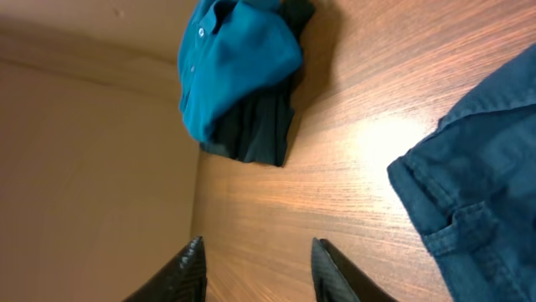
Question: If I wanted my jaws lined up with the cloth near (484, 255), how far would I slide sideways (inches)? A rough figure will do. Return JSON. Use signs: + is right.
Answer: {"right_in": 5}

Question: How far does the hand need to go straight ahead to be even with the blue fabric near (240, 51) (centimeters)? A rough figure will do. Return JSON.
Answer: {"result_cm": 30}

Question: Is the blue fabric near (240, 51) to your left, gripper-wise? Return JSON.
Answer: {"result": true}

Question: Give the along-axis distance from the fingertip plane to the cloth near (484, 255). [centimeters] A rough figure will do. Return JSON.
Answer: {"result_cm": 5}

